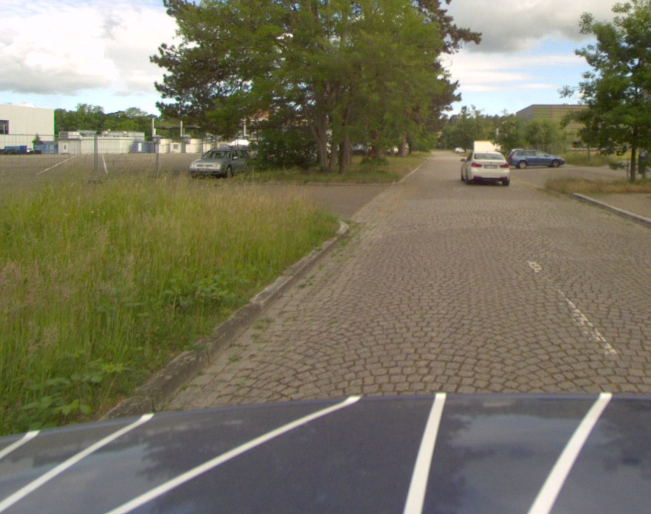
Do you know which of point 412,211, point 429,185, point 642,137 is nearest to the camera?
point 412,211

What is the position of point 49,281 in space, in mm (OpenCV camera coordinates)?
(-2018, 126, 4452)

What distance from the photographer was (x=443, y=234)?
30.4 ft

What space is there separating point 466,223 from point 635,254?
3649 millimetres

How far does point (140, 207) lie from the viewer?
8617mm

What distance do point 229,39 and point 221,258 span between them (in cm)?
1814

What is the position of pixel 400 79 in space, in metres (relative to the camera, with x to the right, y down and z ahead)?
(3.09, -7.42, 19.67)

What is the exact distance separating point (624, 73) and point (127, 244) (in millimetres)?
18014

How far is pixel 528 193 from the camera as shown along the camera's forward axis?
16.4m

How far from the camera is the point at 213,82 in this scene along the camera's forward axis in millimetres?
27504

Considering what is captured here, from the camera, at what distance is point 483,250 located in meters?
7.70

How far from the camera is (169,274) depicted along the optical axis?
5.23 meters

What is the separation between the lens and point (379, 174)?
924 inches

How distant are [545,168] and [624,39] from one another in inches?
797

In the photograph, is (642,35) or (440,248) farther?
(642,35)

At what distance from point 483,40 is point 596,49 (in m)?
16.3

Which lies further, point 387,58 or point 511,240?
point 387,58

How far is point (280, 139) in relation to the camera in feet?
74.0

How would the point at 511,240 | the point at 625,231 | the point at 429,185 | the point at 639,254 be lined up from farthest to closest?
the point at 429,185 → the point at 625,231 → the point at 511,240 → the point at 639,254

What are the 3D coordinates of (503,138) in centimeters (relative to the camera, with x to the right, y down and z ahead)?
(1765, -1143, 4543)

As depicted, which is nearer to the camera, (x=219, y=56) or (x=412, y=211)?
(x=412, y=211)

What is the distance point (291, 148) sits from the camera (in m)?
22.4

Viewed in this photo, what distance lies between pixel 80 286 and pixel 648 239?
8770 millimetres
